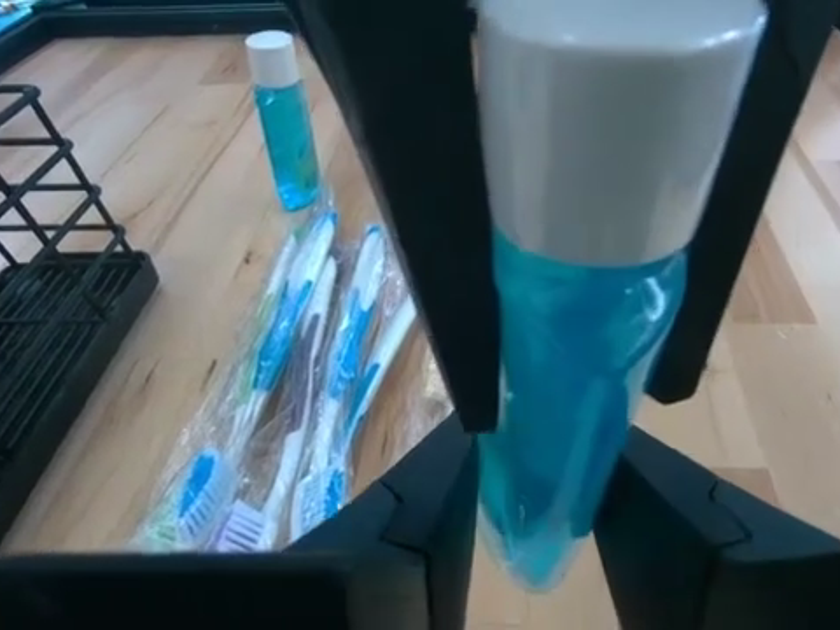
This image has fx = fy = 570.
**What's the spatial distance between the blue white-capped bottle @ (611, 79) and the white cap @ (270, 44), in meters? Round it.**
0.28 m

**Let me know the length of the small blue bottle @ (280, 98). In meters, please. Round it.**
0.09 m

**I want to know how far the white cap @ (270, 44) is from the camera. In meters, please. Round it.**
0.27 m

**distance from camera to the small blue bottle @ (280, 98), in meters? Round it.**
0.28 m

**Before the grasp: does the white cap @ (270, 44) fit within a 0.04 m grip aperture?**
Yes

**In this image, is the small blue bottle @ (280, 98) narrower than 0.039 m?**
Yes

